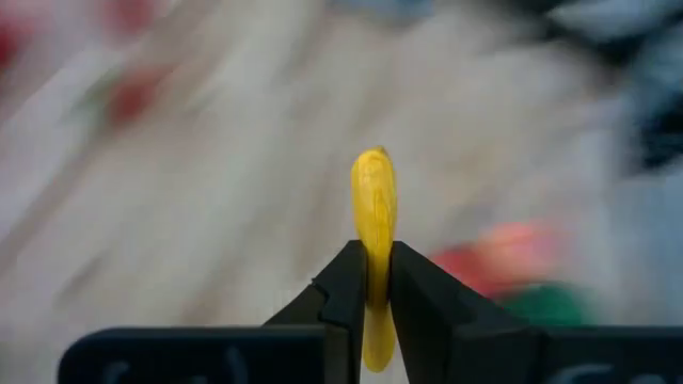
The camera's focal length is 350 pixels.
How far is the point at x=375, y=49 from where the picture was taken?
It's about 34.4 cm away.

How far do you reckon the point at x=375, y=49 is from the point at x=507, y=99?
Just about 16.0 cm.

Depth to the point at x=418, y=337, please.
The depth is 7.6 cm.

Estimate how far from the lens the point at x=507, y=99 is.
It's about 38.1 cm away.

